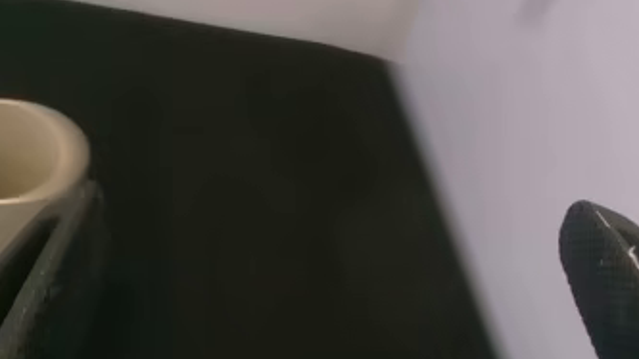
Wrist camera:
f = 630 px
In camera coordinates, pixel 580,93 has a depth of 46.3 centimeters.
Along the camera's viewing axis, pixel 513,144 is 52.2 centimeters out.
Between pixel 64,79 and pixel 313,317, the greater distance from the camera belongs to pixel 64,79.
